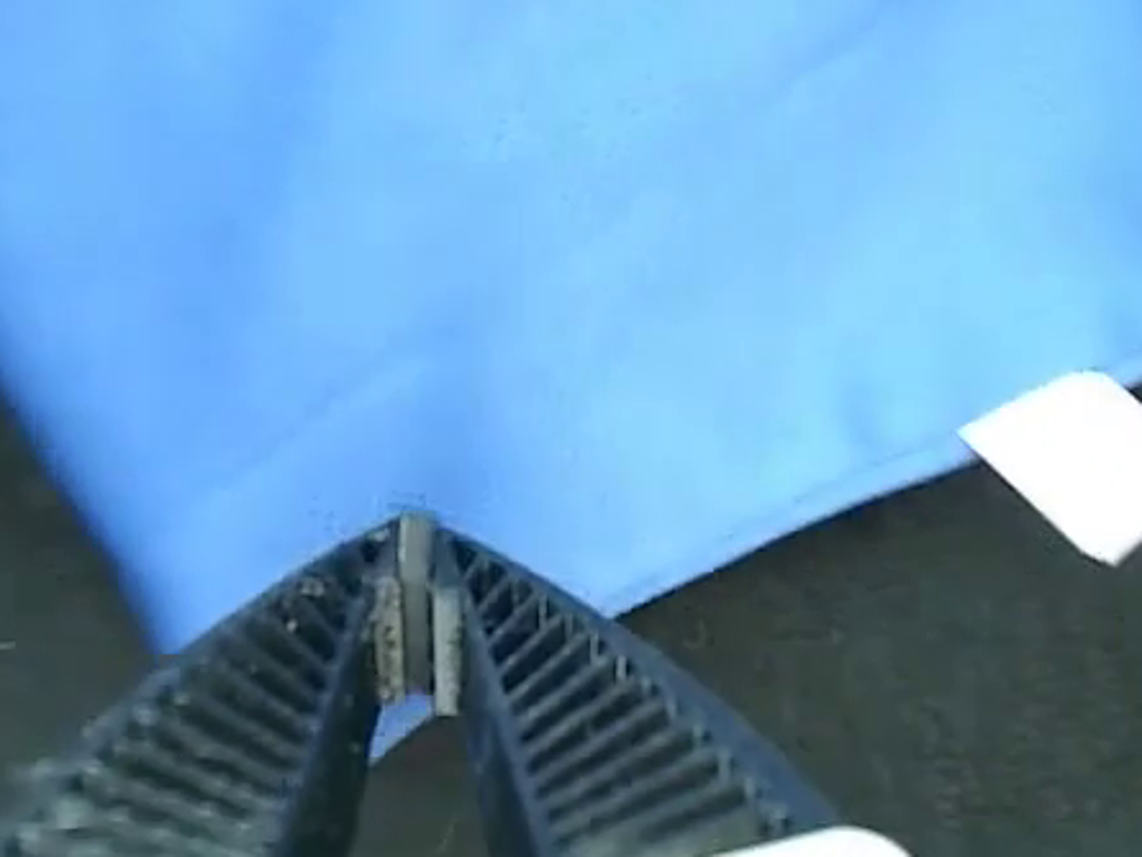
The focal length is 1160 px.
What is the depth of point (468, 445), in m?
0.139
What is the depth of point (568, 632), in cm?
10.6
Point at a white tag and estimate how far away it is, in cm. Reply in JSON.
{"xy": [1089, 465], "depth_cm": 13.8}
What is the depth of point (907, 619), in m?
0.143
